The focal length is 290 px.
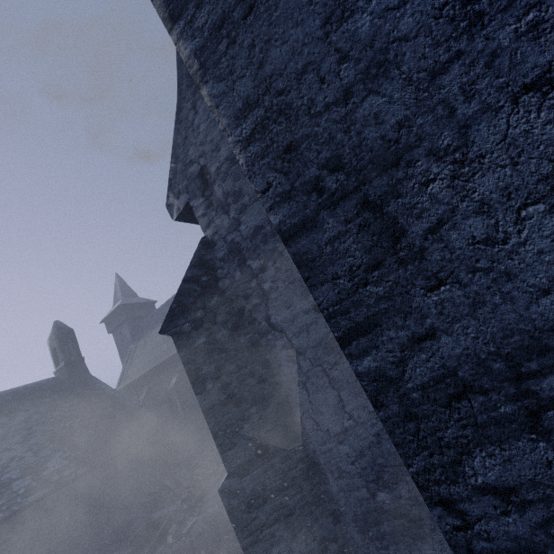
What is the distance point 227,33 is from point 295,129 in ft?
2.65

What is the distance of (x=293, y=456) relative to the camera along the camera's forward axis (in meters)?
4.32

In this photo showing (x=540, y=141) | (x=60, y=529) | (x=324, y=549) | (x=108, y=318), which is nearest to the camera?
(x=540, y=141)

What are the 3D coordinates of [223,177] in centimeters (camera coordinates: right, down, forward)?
(-93, -173, 503)

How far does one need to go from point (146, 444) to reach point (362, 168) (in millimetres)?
19370

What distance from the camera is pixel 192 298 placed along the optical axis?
4.94 meters

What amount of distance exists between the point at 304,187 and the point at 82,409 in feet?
70.5

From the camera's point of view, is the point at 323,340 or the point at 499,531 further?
the point at 323,340

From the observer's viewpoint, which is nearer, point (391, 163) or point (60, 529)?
point (391, 163)

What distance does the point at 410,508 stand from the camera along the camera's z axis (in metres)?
3.61

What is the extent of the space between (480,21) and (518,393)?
1418 millimetres

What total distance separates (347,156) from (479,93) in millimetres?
533

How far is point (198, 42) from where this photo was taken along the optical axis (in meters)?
1.84

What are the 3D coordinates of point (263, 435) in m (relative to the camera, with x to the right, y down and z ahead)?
(-0.22, 2.45, 4.41)

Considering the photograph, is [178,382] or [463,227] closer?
[463,227]

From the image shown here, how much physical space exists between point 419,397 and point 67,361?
81.9 ft

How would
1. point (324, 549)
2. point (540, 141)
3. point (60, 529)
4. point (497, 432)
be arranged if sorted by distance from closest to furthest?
1. point (540, 141)
2. point (497, 432)
3. point (324, 549)
4. point (60, 529)

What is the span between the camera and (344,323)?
1.41 m

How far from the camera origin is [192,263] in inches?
199

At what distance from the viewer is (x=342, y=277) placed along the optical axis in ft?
4.61

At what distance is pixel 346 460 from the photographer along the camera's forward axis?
4.04m

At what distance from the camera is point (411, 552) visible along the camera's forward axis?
11.9 feet

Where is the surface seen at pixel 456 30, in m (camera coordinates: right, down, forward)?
(0.71, -0.97, 1.14)
